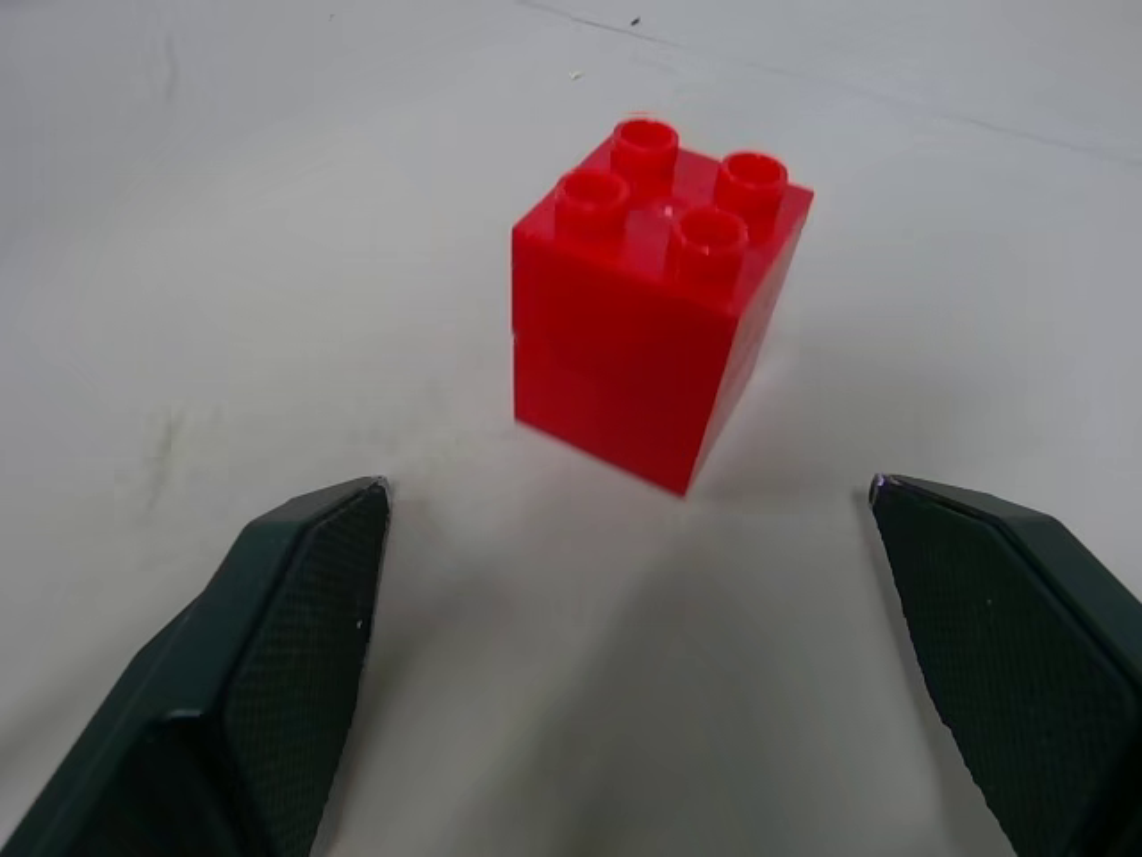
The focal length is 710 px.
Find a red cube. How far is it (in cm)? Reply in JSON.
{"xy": [652, 259], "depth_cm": 8.6}
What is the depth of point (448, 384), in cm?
11.7
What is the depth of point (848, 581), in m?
0.097
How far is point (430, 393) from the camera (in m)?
0.116
